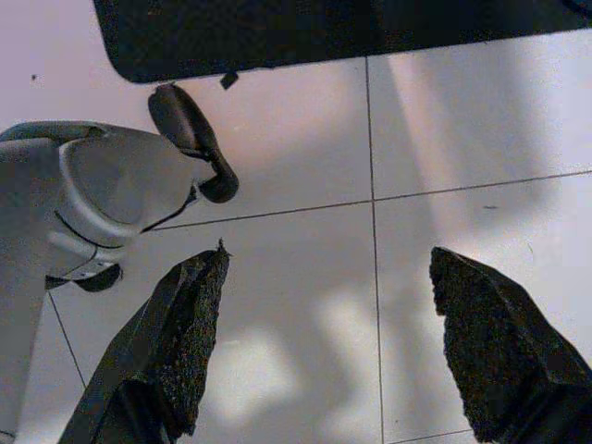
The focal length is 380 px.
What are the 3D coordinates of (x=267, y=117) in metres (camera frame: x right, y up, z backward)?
(-0.045, 0.159, -0.599)

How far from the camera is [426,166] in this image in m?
0.65

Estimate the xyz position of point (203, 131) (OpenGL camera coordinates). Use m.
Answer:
(-0.146, 0.134, -0.587)

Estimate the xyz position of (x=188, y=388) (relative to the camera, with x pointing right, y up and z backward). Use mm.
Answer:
(-23, -37, -81)

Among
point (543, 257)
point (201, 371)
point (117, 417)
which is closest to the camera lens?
point (117, 417)

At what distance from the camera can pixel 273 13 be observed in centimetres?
55.7

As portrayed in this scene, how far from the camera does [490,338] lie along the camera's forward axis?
0.08 metres

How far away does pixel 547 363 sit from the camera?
0.220 ft

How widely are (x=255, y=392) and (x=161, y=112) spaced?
0.56 meters

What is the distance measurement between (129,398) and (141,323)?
0.01 m

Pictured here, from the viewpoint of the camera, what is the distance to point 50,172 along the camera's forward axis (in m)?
0.19

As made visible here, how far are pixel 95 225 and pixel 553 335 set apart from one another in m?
0.21

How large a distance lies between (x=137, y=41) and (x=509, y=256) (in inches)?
29.25

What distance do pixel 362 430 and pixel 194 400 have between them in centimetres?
86.4

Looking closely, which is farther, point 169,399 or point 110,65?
point 110,65

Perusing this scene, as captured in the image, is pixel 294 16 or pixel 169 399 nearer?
pixel 169 399

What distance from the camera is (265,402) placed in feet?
2.52

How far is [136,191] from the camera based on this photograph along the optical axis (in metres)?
0.25

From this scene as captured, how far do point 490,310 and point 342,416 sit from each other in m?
0.83

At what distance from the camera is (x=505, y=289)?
8.2 cm

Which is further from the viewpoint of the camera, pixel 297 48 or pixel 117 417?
pixel 297 48

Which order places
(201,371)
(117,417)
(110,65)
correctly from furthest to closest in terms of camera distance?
(110,65)
(201,371)
(117,417)

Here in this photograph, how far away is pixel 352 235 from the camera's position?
67.1 centimetres
